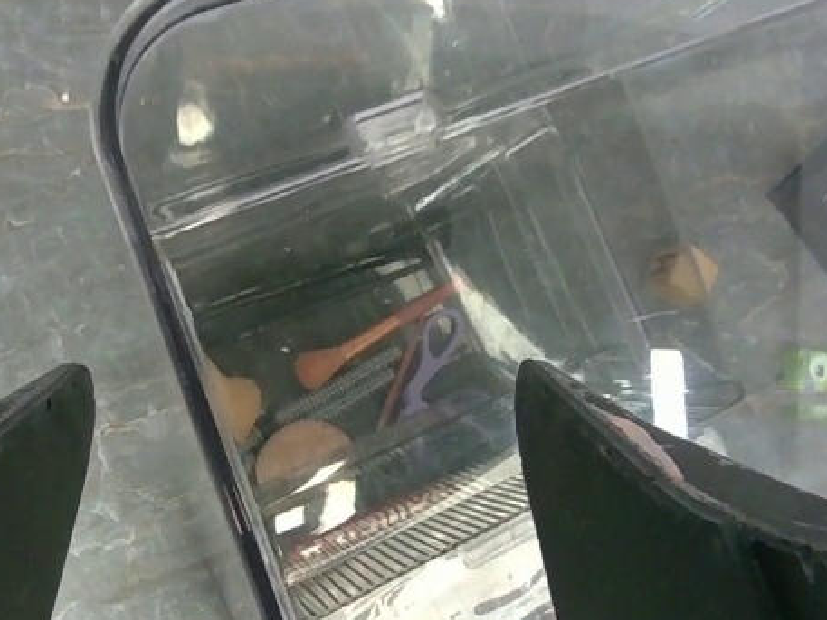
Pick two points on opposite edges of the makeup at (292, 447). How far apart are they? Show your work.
Actual size: about 3.1 cm
Opposite edges: (281, 429), (312, 478)
Apparent size = sqrt((312 - 281)^2 + (478 - 429)^2) = 58 px
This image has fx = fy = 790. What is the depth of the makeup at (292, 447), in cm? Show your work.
Distance from the camera = focal length * actual size / apparent size = 790 * 3.1 / 58 = 42.2 cm
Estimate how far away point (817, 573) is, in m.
0.060
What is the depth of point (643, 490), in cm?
9.1
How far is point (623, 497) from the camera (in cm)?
9.7
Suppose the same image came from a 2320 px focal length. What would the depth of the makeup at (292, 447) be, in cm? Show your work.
Distance from the camera = focal length * actual size / apparent size = 2320 * 3.1 / 58 = 124.0 cm
